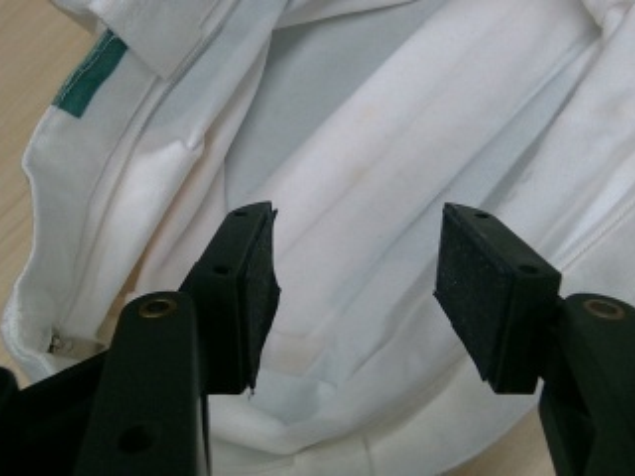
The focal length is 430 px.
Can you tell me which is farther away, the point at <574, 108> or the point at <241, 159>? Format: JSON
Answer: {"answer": "point at <241, 159>"}
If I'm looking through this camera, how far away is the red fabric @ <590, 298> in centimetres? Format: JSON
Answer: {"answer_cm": null}
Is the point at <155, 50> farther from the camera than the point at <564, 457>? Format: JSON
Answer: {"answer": true}
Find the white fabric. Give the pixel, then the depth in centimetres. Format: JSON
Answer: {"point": [376, 199], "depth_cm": 20.1}
